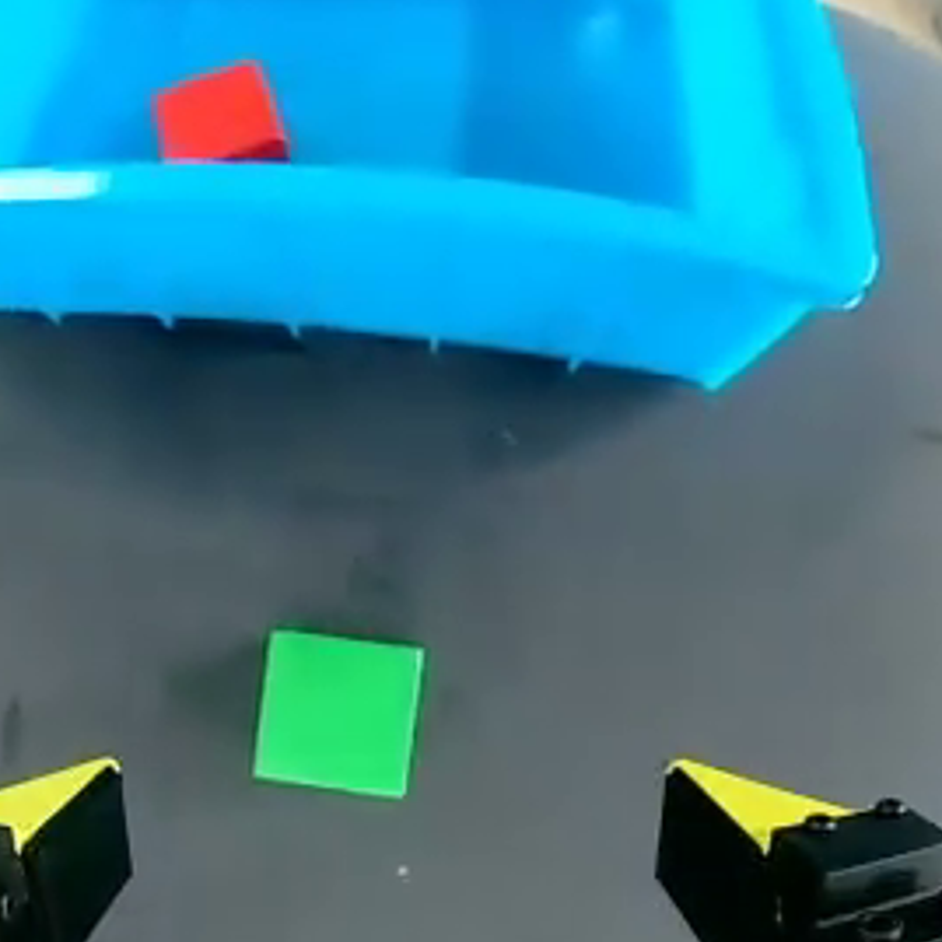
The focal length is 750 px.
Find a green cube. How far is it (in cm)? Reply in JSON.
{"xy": [334, 712], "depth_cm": 13.9}
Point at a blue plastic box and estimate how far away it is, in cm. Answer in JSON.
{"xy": [355, 264], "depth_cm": 14.0}
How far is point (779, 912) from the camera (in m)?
0.071
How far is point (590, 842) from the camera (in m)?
0.160
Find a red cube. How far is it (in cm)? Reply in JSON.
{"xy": [222, 110], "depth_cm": 15.8}
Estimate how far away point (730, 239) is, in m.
0.111
